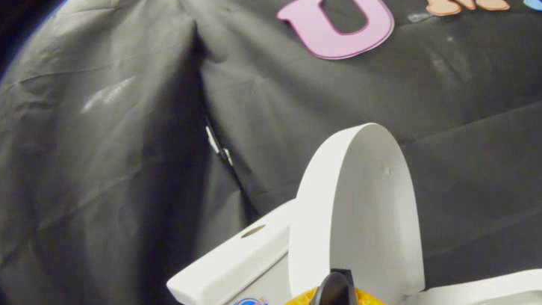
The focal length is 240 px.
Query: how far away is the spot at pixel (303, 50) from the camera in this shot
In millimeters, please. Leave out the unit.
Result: 682
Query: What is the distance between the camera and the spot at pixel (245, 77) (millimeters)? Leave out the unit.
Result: 760
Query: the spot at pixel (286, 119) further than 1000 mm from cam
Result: Nope
